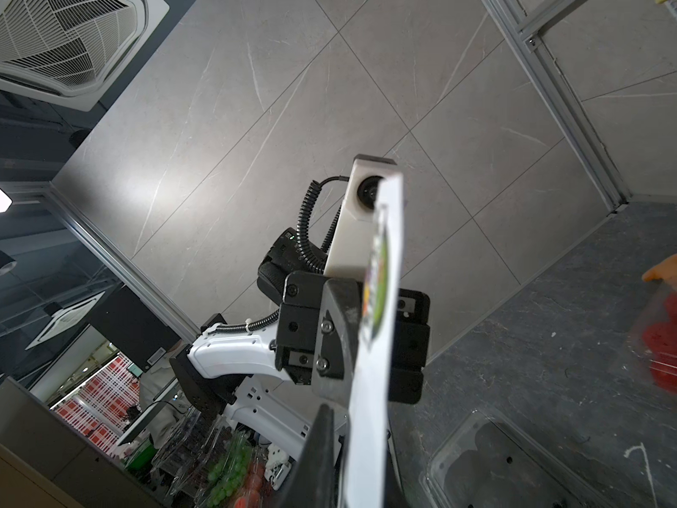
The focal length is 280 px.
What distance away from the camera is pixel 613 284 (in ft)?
1.637

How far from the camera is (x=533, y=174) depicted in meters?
0.670

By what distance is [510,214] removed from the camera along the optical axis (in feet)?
2.267

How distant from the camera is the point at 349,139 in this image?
0.660 metres

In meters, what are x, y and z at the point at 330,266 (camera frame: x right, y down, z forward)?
(-0.006, 0.008, 0.197)

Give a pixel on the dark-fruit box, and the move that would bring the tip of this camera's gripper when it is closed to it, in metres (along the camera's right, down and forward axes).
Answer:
[503,462], offset (0.203, 0.192, 0.254)

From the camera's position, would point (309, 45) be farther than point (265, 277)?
Yes

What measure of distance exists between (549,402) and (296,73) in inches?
29.60

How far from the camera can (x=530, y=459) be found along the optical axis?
0.325m

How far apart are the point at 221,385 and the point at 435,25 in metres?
0.775

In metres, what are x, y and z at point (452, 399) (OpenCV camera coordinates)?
(0.232, 0.276, 0.571)

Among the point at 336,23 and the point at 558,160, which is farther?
the point at 558,160

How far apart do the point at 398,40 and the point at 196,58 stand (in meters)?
0.444

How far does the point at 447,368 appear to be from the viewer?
0.642 m

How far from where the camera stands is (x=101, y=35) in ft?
5.498

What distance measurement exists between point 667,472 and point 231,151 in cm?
83.8

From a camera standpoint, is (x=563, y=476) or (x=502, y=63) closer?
(x=563, y=476)

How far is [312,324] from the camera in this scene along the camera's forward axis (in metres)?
0.190
